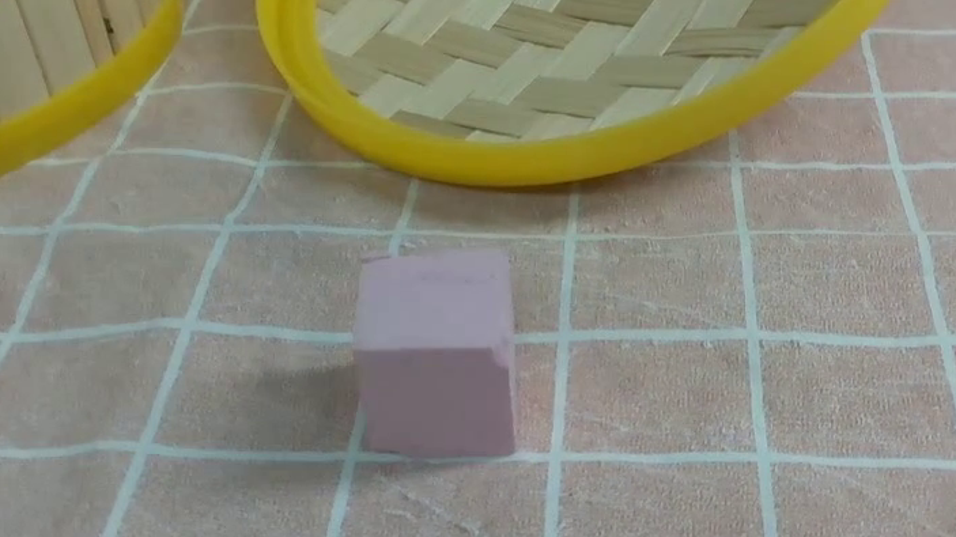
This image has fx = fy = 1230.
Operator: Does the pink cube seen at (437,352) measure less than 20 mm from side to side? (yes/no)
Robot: No
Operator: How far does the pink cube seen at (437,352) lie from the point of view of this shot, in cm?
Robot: Somewhere near 27.2 cm.
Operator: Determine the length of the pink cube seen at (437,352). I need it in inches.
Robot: My estimate is 1.9 in.
